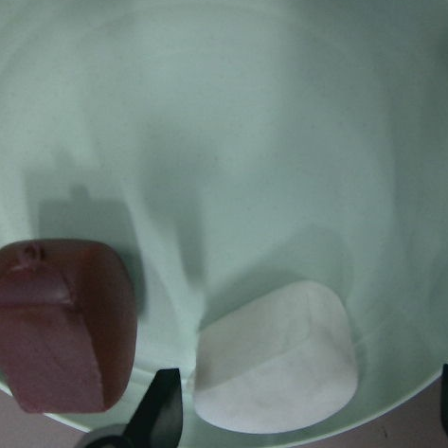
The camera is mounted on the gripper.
- quick check: the brown bun located at (x=59, y=326) left or right of the tool tip
Tell me briefly.
- My answer: left.
- How much do the fingers need to go left or right to get in line with the white bun located at (x=277, y=359), in centimeters? Tell me briefly.
- It comes to 1.1cm left.
